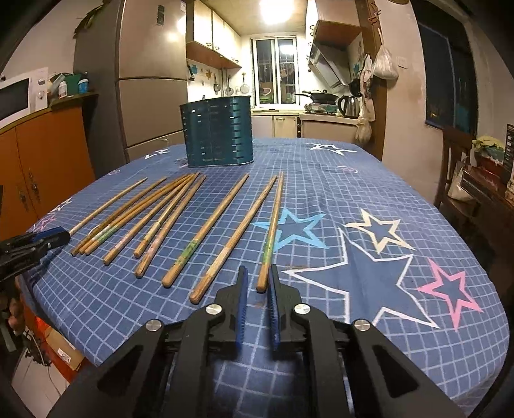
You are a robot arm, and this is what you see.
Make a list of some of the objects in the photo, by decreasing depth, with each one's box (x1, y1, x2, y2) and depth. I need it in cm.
1. gas stove: [305, 103, 339, 115], 175.0 cm
2. black frying pan: [295, 90, 338, 104], 170.2 cm
3. range hood: [309, 43, 351, 95], 147.2 cm
4. electric kettle: [337, 95, 360, 119], 133.2 cm

